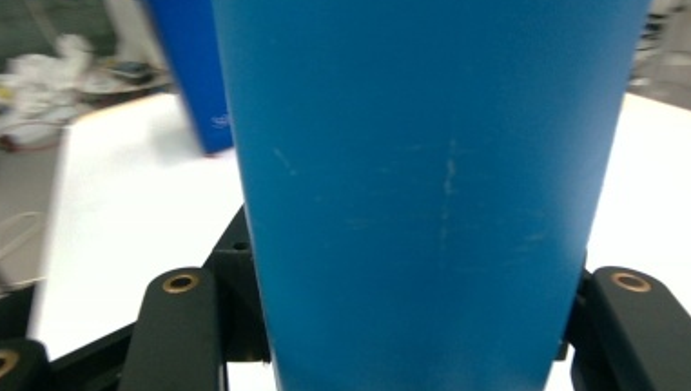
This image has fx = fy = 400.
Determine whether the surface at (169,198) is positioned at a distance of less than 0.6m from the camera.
Yep.

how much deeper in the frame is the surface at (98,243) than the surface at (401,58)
Around 0.267m.

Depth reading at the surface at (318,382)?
Around 0.067m.

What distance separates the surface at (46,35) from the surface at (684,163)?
Around 3.370m.

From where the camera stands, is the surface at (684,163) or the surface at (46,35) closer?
The surface at (684,163).

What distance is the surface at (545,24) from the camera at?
Around 0.038m.

